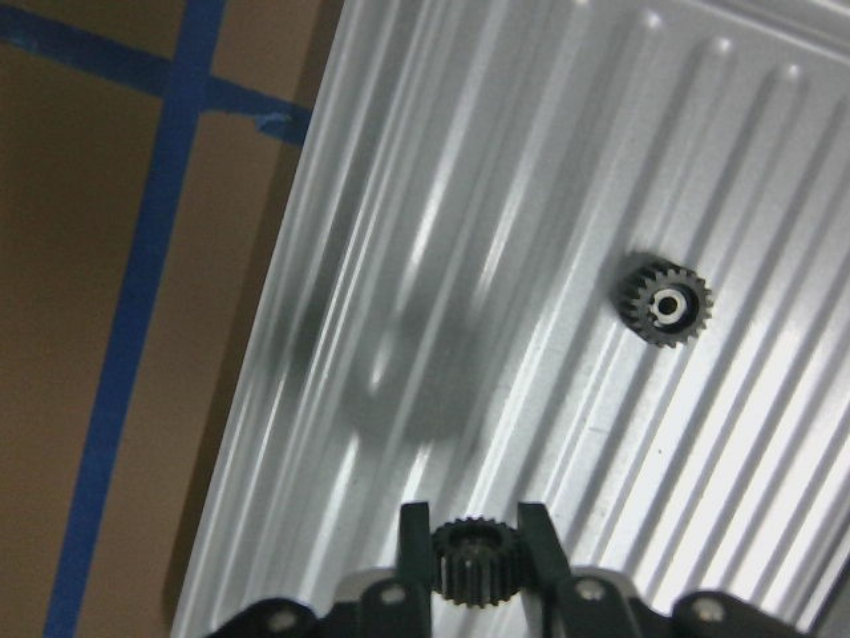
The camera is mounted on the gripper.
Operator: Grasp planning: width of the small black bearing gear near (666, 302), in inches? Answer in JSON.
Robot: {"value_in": 0.9}
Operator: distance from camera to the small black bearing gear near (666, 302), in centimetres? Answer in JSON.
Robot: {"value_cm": 16.3}
